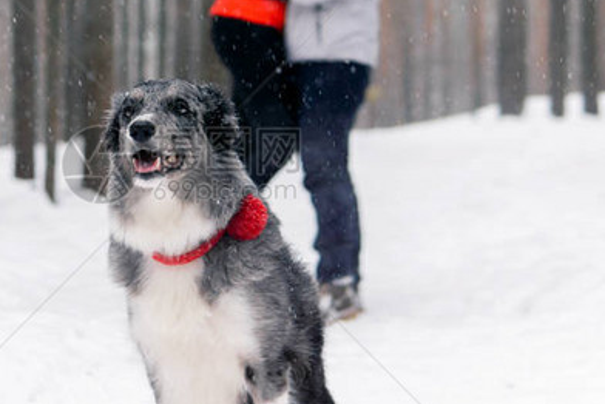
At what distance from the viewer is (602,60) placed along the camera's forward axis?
120ft

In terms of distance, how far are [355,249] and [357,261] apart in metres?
0.09

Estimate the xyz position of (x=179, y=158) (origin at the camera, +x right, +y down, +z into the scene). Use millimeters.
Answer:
(-462, -165, 3481)

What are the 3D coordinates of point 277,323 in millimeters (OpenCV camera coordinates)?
(-96, 435, 3398)

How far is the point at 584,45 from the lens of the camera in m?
20.0

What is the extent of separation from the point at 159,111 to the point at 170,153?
0.60 ft

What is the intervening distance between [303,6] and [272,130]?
84cm

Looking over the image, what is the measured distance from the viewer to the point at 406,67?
32858 millimetres

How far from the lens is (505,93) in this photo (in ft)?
69.6

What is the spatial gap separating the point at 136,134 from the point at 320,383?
122cm

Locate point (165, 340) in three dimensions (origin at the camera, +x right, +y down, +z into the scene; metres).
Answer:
(-0.49, 0.50, 3.35)

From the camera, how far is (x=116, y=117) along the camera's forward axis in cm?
369

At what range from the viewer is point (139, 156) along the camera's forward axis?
136 inches

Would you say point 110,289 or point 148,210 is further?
point 110,289

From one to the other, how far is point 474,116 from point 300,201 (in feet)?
41.6

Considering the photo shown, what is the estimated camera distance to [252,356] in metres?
3.35

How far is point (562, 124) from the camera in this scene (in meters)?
17.4

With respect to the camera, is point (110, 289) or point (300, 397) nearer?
point (300, 397)

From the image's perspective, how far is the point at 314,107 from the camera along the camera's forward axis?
6.19 m

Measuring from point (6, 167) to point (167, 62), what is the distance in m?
11.0
